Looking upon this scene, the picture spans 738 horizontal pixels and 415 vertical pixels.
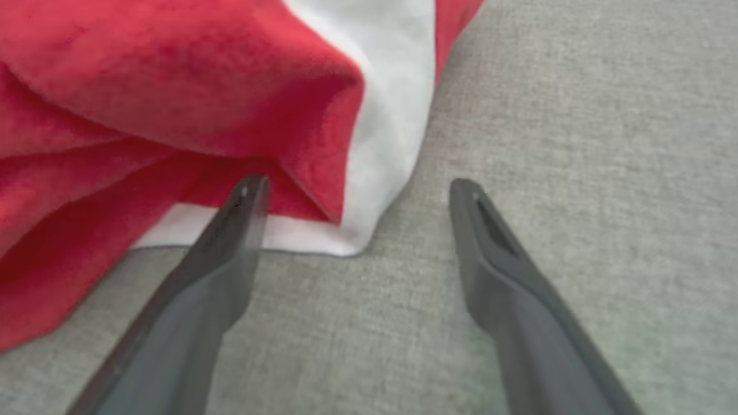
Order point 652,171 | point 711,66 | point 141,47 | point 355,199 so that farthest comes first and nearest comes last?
point 711,66, point 652,171, point 355,199, point 141,47

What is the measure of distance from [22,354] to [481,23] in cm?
16.2

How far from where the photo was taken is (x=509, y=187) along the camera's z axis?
0.12m

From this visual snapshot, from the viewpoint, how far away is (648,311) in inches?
3.79

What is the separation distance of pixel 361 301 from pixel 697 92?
0.374 feet

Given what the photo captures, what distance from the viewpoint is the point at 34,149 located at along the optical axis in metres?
0.07

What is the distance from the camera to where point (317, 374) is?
0.10 m

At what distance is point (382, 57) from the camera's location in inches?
3.42

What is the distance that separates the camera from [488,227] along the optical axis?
0.311 ft

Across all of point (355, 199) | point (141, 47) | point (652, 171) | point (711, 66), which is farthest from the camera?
point (711, 66)

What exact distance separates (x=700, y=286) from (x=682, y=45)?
0.286 feet

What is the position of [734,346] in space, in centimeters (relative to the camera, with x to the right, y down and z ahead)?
(7.2, 2.7, 9.1)

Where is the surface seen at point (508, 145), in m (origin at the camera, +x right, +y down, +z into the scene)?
(0.037, -0.017, 0.124)

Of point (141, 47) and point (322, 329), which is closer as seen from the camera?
point (141, 47)

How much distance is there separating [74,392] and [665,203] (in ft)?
0.46

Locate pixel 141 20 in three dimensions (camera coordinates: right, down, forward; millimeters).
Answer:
(-32, -26, 61)

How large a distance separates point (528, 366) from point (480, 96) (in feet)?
0.28

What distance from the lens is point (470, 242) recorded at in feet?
0.29

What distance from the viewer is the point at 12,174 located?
7.5cm

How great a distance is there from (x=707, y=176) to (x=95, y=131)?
136mm

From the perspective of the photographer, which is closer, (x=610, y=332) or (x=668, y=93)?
(x=610, y=332)

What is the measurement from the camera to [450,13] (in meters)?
0.11

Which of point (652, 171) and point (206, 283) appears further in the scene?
point (652, 171)
